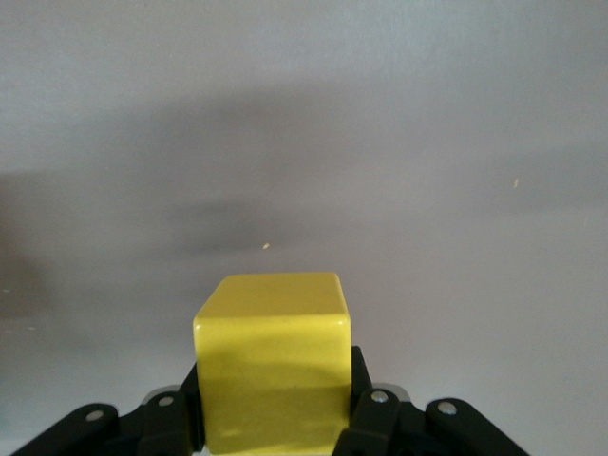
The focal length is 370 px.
- Looking at this photo, what's the depth of the block @ [274, 365]? Roughly is fine.
- 5 inches
- Is the distance from the camera to pixel [47, 351] greater than the distance to pixel [47, 19]?
- yes
- How far is pixel [281, 153] from me, looking through this camera? Roughly is fine.
- 13 inches
- Estimate how far from the lens pixel [89, 177] is. Roughly is fine.
- 14 inches
- Distance of pixel [201, 123] from the lens? Roughly is fine.
- 13 inches
- Check whether the distance from the camera to pixel [48, 57] exceeds 6.1 inches.
- yes
